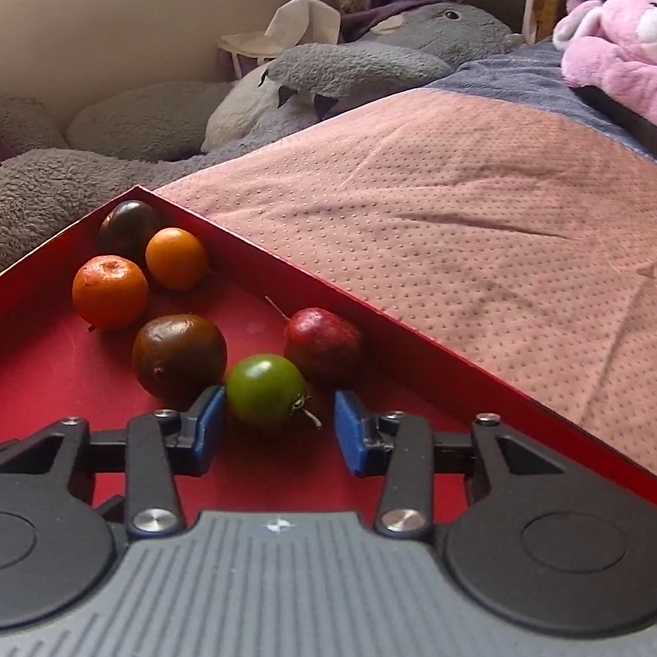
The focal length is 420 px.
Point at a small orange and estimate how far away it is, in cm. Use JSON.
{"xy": [175, 257], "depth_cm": 21.1}
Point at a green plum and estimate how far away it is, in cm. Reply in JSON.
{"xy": [266, 392], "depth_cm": 15.4}
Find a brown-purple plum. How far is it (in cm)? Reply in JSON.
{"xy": [178, 356], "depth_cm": 16.1}
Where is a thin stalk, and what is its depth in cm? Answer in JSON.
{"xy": [277, 308], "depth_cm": 21.0}
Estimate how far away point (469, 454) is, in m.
0.088
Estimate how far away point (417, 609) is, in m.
0.038
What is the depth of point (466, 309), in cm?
20.5
